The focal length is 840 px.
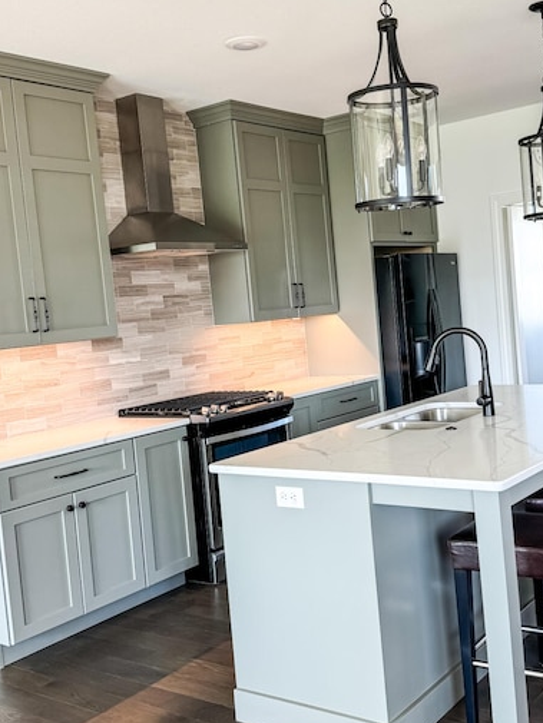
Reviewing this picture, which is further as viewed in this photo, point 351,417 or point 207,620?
point 351,417

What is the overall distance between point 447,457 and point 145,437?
6.26 feet

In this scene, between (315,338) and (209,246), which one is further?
(315,338)

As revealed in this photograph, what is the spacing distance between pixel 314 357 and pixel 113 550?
2454 millimetres

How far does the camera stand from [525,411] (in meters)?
3.35

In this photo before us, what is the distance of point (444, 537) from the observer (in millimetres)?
2922

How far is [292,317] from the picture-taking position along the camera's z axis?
213 inches

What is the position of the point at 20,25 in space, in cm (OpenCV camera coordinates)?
(-102, -137, 346)

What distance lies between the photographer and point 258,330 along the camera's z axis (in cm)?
568

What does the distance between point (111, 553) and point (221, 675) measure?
2.96ft

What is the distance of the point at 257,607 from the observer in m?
2.87

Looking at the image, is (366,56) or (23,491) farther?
(366,56)

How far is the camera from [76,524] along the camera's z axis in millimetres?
3799

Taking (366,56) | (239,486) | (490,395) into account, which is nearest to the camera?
(239,486)

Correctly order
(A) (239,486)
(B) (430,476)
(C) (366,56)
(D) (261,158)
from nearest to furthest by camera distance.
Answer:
(B) (430,476) < (A) (239,486) < (C) (366,56) < (D) (261,158)

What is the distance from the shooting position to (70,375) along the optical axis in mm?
4524

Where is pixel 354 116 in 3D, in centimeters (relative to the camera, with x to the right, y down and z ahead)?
(24, -72, 245)

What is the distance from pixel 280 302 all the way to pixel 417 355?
105 centimetres

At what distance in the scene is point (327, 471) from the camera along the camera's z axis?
2551 mm

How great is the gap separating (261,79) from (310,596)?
297 centimetres

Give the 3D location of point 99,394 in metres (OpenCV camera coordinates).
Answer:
(-0.93, 0.18, 4.66)

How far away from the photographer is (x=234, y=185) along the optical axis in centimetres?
512

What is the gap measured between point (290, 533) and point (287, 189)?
125 inches
